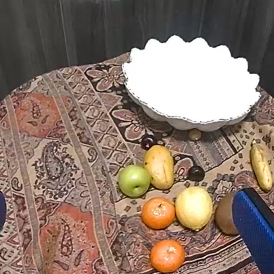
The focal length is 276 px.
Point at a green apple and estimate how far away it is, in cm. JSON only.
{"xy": [133, 180], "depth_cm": 39.4}
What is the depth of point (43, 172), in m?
0.443
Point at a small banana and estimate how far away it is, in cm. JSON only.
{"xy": [261, 172], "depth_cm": 40.8}
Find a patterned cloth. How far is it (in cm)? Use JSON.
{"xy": [51, 165], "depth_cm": 45.3}
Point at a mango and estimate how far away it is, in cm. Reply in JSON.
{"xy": [159, 166], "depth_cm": 42.0}
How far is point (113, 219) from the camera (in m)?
0.382
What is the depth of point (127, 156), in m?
0.470
